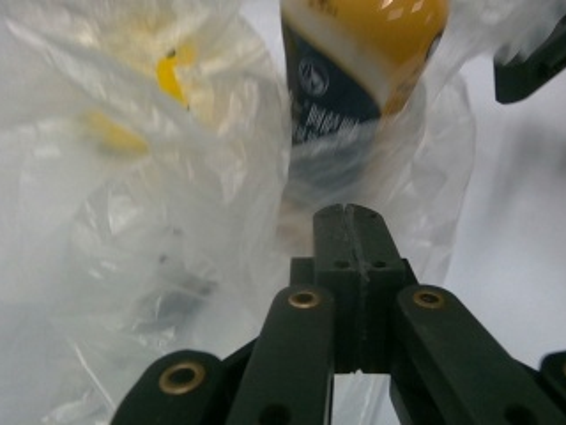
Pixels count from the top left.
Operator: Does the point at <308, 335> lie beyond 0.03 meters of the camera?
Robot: yes
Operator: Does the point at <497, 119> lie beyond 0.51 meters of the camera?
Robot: no
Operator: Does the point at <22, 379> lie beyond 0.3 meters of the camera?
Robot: no
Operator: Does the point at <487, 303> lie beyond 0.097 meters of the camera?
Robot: yes
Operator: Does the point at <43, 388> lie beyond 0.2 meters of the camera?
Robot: no
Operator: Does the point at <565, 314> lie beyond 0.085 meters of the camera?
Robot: yes
